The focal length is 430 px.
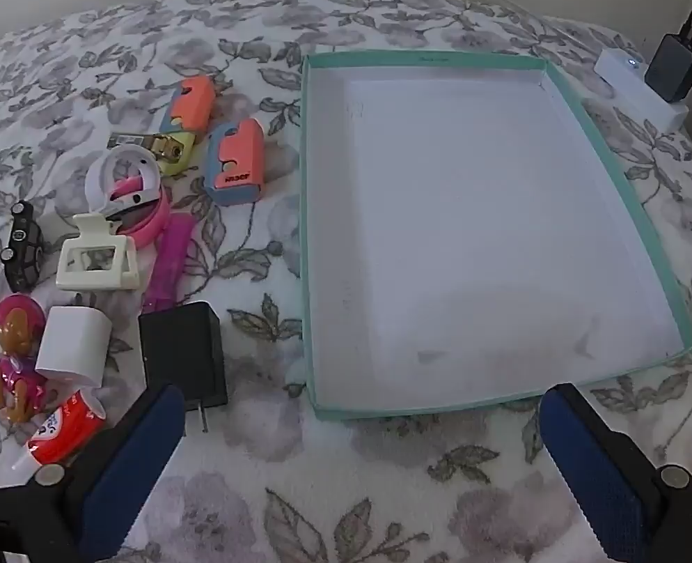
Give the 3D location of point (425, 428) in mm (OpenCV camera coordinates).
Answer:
(41, 77, 213)

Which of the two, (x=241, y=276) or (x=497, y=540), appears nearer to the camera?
(x=497, y=540)

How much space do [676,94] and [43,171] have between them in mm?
626

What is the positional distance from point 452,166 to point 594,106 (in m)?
0.199

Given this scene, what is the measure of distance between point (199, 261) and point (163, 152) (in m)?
0.089

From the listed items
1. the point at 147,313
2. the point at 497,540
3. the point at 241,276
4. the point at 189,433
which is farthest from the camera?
the point at 241,276

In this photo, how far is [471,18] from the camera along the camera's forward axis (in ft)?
1.423

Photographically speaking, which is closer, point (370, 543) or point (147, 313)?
point (370, 543)

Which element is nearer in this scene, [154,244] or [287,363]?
[287,363]

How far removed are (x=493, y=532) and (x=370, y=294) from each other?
15.2 cm

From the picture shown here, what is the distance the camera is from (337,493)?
197mm

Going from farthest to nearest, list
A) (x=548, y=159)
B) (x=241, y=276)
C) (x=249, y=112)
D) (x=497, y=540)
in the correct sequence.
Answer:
(x=249, y=112) > (x=548, y=159) > (x=241, y=276) > (x=497, y=540)

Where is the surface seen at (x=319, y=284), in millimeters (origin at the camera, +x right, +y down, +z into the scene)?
(-15, 2, 255)

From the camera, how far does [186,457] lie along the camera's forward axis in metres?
0.205

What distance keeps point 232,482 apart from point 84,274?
5.95 inches

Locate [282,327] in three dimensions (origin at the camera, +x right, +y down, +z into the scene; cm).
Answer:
(-3.7, 2.6, 24.4)

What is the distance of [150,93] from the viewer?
1.194ft

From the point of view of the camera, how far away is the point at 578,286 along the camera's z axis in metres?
0.249

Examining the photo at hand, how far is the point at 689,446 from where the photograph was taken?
19.2cm

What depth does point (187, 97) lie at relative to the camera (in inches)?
12.83

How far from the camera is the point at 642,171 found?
0.307m

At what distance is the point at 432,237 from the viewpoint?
27.0cm

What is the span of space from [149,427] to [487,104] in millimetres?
357
